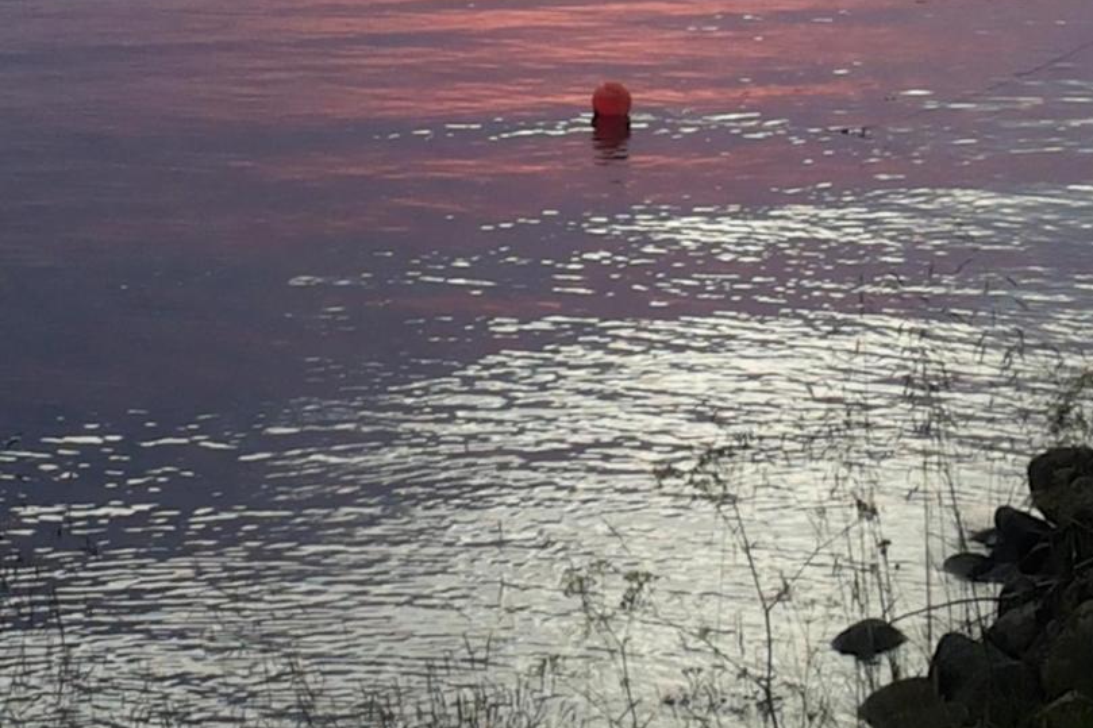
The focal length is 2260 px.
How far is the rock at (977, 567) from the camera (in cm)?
1072.7
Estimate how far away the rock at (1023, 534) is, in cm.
1064.1
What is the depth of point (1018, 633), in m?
9.117
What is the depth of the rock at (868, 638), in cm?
996.1
